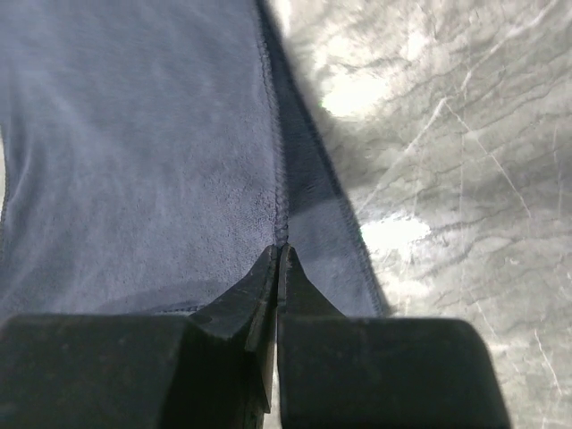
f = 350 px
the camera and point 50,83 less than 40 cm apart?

yes

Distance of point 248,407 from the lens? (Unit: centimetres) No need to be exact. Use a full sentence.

From the viewpoint of this photo, point 248,407 is 7 cm away.

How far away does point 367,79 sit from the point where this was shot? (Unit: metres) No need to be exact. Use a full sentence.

Looking through the camera, point 367,79 is about 0.18 m away.

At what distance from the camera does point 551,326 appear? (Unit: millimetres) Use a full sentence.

The z-distance from the camera to point 551,326 is 175 mm.

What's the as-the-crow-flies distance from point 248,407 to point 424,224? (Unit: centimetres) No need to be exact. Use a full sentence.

As the crow flies, point 248,407 to point 424,224 is 15 cm.

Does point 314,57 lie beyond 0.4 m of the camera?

no

